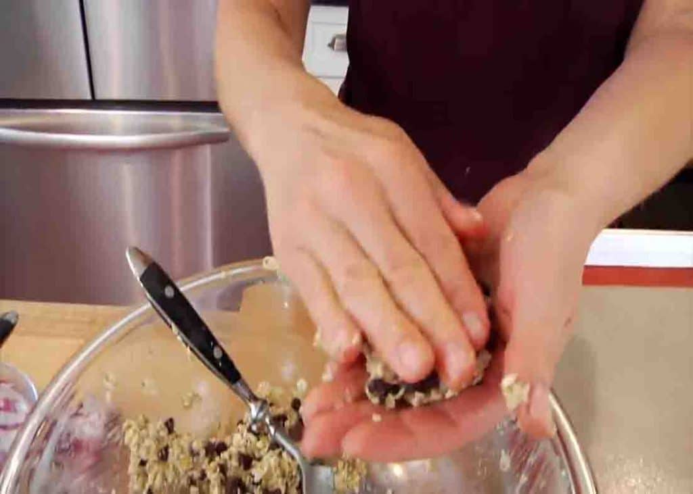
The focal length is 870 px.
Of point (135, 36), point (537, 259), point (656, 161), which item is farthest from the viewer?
point (135, 36)

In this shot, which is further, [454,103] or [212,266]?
[212,266]

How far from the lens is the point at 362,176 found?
0.50 meters

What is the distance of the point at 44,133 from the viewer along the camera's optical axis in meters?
1.32

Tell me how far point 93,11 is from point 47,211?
0.36m

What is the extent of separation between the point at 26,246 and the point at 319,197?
110cm

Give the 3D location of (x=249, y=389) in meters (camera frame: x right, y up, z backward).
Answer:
(-0.08, -0.11, -0.68)

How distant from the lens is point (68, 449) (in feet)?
2.07

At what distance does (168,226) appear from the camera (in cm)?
143

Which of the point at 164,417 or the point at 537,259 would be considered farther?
the point at 164,417

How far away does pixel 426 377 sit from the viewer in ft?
1.61

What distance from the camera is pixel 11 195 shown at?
4.63 ft

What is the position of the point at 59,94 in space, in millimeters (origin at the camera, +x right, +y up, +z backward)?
(-430, 229, -1307)

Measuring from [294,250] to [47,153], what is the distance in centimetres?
99

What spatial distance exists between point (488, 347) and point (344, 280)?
11cm

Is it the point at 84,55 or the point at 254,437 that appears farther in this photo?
the point at 84,55

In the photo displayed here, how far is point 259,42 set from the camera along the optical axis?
656 mm

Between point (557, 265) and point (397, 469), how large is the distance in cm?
26

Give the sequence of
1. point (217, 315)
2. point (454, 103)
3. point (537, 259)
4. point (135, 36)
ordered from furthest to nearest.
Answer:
1. point (135, 36)
2. point (454, 103)
3. point (217, 315)
4. point (537, 259)

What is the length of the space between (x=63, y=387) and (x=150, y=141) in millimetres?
731

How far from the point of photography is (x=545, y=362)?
1.52 feet

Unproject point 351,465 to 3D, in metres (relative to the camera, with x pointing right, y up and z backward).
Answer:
(0.00, -0.17, -0.67)

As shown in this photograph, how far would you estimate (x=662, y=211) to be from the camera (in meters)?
1.64
